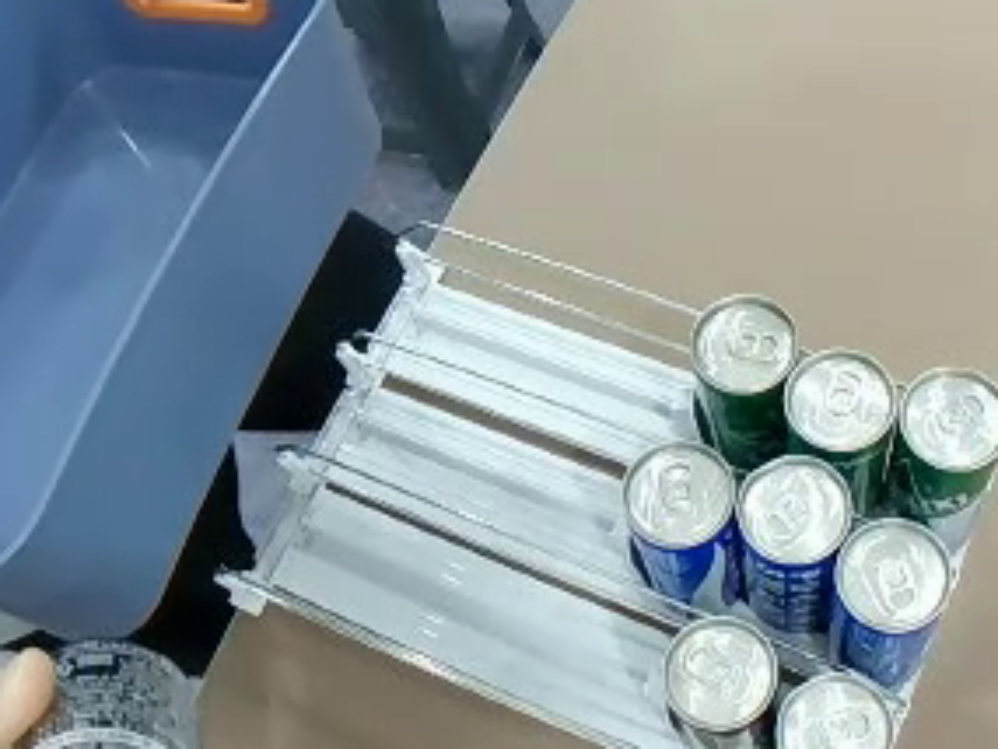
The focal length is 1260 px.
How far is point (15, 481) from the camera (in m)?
0.538
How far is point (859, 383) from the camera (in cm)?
57.4
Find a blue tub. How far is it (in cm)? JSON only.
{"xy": [5, 365], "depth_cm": 55.8}
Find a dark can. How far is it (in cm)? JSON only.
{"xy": [838, 390], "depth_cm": 57.3}
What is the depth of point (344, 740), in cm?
68.3
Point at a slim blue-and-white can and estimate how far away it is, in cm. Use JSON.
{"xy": [681, 488], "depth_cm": 56.7}
